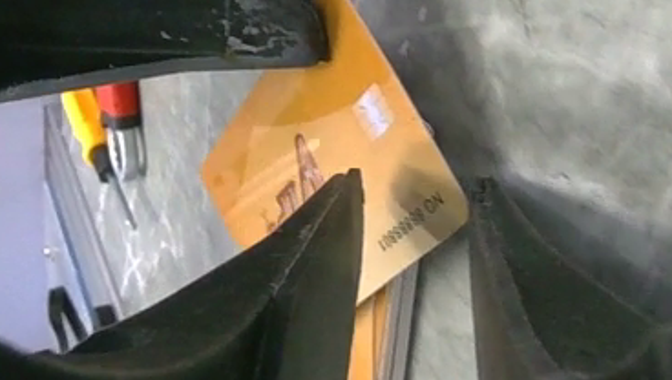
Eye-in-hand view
How far does the camera sit from the spot at 72,181 in inches? Return JSON. -> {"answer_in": 23.6}
The spot at 119,309 — depth in inches? Return JSON. -> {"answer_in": 20.3}
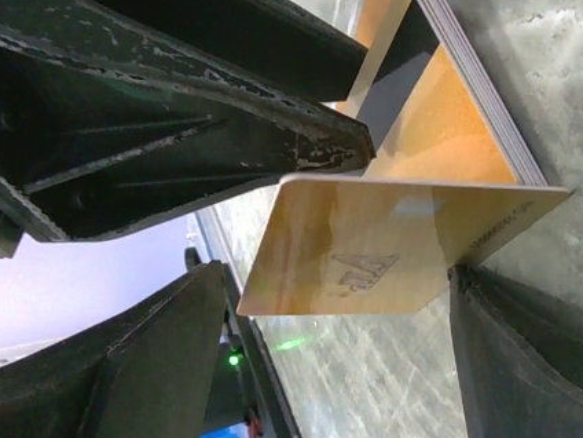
How far does the camera sit from the spot at 395,149 in inches? Return JSON. -> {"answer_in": 5.9}
The spot at 414,429 — depth in inches? Return JSON. -> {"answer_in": 7.9}
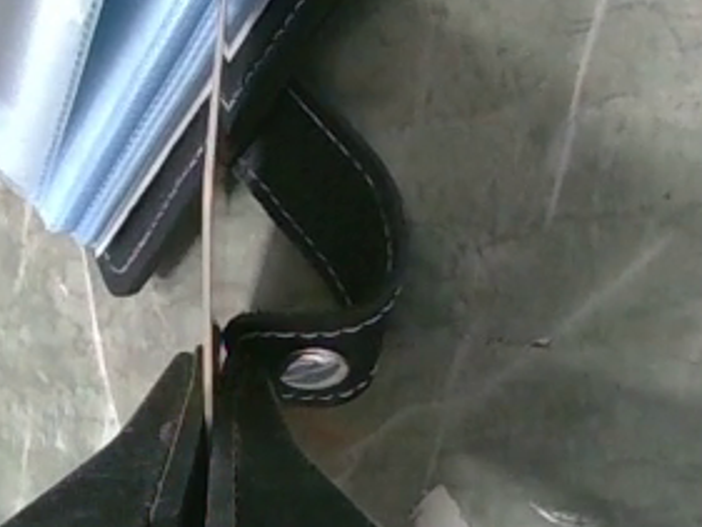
How far does the camera sit from the spot at 600,505 in inches? Return JSON. -> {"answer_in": 5.4}
The spot at 625,298 — depth in inches? Return JSON. -> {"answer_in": 5.0}
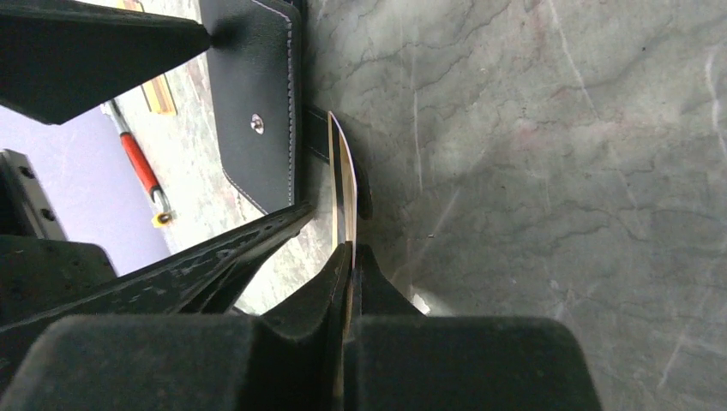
How far does the camera sit from the spot at 114,192 in inches? Return JSON. -> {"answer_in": 26.4}
The spot at 59,262 — depth in inches? Return JSON. -> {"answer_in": 4.9}
